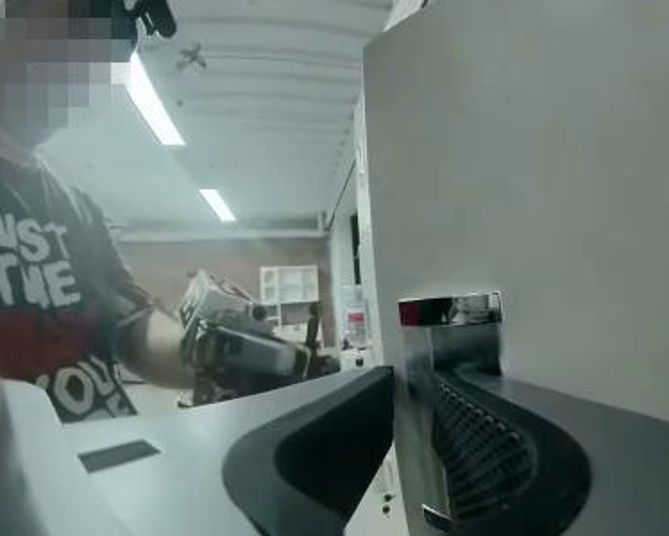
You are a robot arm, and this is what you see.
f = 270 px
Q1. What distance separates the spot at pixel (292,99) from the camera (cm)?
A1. Approx. 213.6 cm

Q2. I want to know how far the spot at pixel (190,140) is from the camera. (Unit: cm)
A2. Approx. 264.5 cm

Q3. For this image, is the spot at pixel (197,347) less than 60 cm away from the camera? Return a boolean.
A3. True

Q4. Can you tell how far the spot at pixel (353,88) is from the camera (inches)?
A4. Approx. 78.2 in

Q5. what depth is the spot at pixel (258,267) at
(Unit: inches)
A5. Approx. 200.1 in

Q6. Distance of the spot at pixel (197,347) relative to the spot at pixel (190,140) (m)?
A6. Approx. 3.048 m

